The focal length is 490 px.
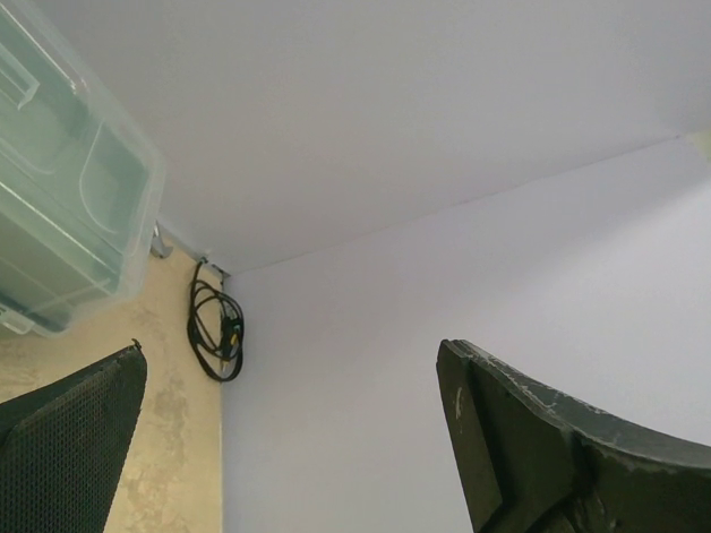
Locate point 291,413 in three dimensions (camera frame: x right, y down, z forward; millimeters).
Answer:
(-120, 274, 897)

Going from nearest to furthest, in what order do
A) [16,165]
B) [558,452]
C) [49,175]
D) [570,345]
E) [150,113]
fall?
1. [558,452]
2. [16,165]
3. [49,175]
4. [150,113]
5. [570,345]

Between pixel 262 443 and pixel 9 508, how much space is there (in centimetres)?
87.3

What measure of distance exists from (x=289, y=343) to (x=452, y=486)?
39.6 cm

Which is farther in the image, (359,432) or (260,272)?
(260,272)

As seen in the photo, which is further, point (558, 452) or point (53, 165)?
point (53, 165)

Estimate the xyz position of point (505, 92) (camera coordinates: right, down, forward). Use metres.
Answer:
(0.225, -0.263, 0.749)

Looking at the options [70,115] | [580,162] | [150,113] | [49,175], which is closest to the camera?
[49,175]

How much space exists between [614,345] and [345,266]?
1.626ft

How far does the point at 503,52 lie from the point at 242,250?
59.8cm

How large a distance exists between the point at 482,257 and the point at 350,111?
37.5 centimetres

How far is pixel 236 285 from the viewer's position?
1.075 metres

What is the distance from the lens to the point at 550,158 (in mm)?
901

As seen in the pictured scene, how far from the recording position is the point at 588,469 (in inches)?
2.79

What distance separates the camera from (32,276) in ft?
1.258

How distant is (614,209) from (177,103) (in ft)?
2.453

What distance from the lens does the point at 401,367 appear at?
874mm

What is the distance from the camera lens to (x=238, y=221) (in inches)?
35.87

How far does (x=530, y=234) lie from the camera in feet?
2.987

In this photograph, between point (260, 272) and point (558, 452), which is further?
point (260, 272)

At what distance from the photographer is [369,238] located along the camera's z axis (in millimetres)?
1019

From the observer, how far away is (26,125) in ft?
1.141

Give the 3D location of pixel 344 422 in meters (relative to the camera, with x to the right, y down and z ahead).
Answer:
(-0.021, 0.277, 0.859)
